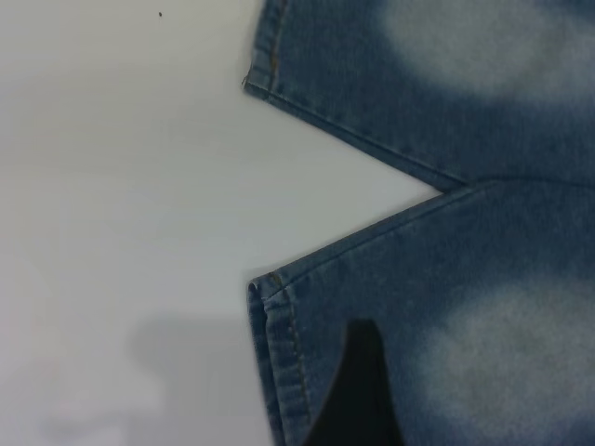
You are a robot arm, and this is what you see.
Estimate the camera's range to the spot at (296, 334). 30.6 cm
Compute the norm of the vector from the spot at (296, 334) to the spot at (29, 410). 13.9 cm
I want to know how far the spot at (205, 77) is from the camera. 32.9 cm
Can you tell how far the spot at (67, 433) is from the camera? 28.7 cm
